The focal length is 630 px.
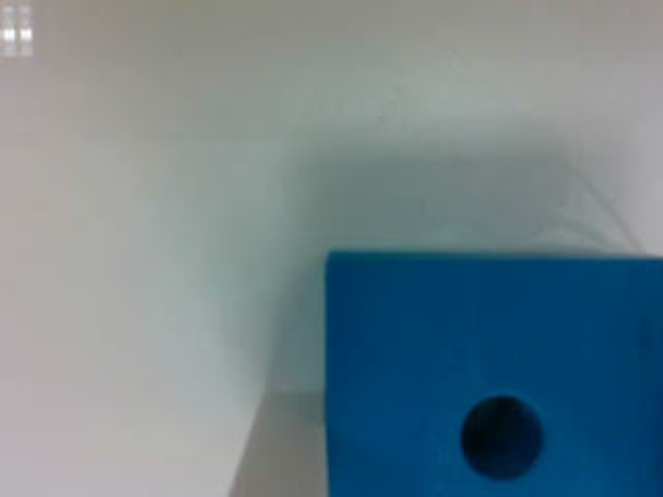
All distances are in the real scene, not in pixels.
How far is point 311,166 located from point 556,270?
0.06 metres

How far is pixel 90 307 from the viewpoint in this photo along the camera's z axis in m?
0.15

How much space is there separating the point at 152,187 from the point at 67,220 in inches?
0.81

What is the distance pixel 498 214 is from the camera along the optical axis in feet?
0.49

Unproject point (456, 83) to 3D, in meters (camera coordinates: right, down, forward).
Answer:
(0.029, -0.038, 0.148)

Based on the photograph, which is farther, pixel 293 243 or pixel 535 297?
pixel 293 243

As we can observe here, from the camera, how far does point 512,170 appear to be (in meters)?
0.15

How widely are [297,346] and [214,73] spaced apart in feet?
0.22

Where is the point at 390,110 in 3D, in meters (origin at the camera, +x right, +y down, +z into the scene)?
(0.013, -0.032, 0.148)

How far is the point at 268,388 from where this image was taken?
0.15 meters

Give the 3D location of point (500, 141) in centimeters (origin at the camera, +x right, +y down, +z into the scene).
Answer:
(3.9, -2.5, 15.0)

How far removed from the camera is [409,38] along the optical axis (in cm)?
14.7

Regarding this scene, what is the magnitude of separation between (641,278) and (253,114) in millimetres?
89

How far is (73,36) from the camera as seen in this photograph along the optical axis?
0.14 m

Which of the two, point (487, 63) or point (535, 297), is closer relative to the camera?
point (535, 297)

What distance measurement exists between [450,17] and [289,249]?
0.07 meters

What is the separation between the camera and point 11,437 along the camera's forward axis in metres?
0.15

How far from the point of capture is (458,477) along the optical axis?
0.414ft

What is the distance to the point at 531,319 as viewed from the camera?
12.5 centimetres
